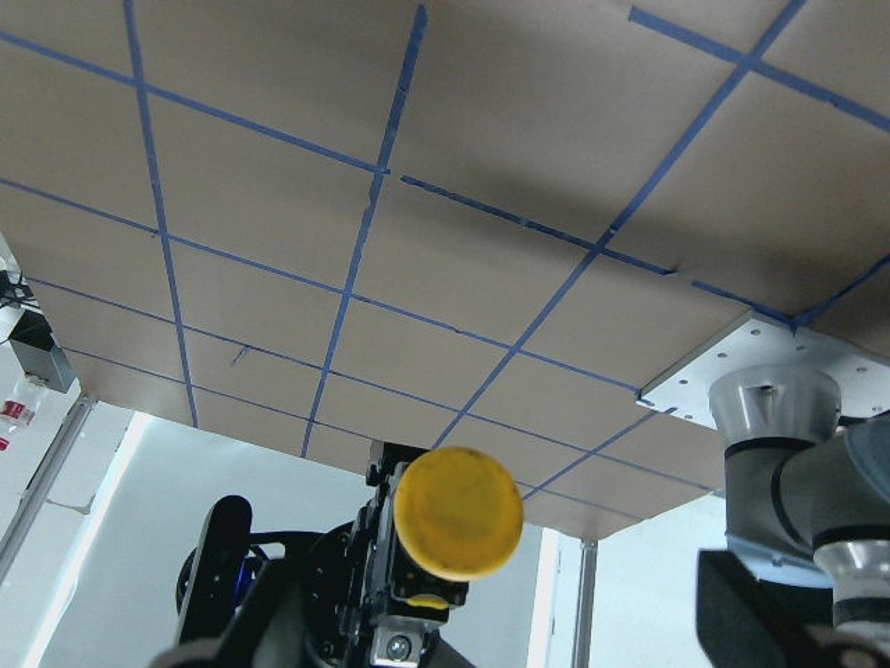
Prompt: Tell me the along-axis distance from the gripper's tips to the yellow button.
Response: 1.9cm.

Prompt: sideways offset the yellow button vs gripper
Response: Left by 0.9cm.

